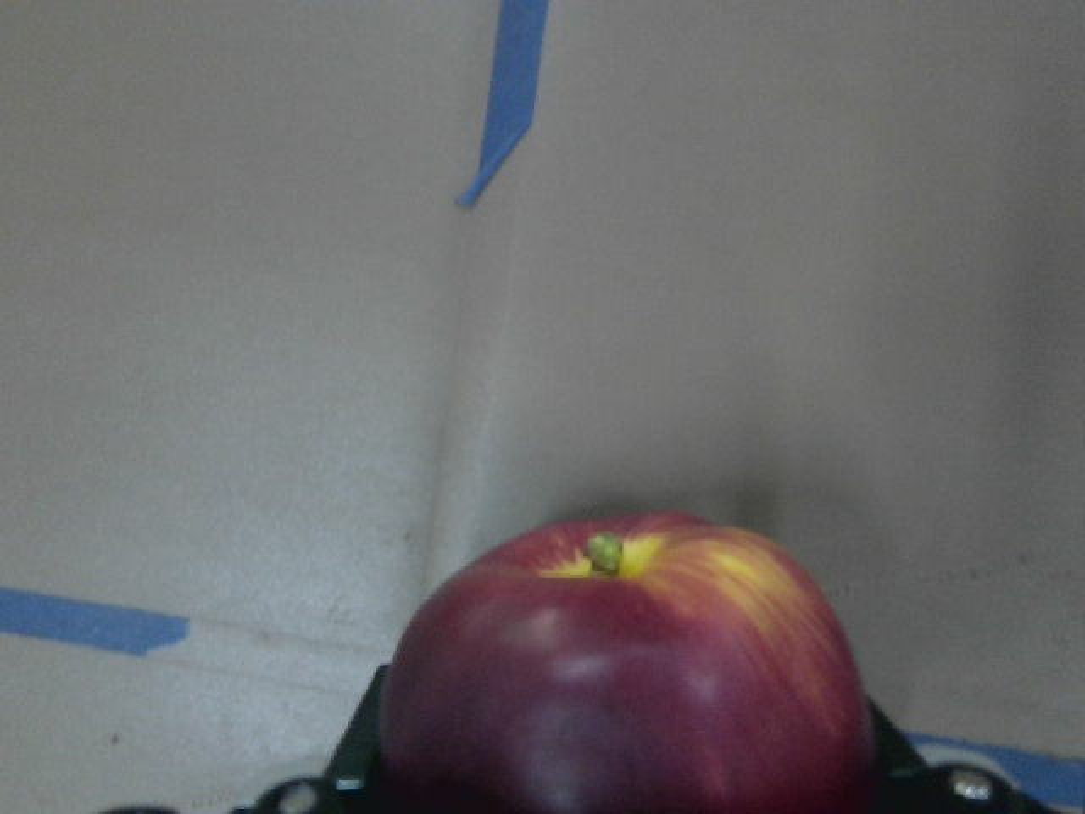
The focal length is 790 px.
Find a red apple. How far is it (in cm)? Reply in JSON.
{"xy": [680, 679], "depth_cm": 10.8}
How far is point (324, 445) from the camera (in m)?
0.17
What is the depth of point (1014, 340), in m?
0.16
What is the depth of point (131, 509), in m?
0.17
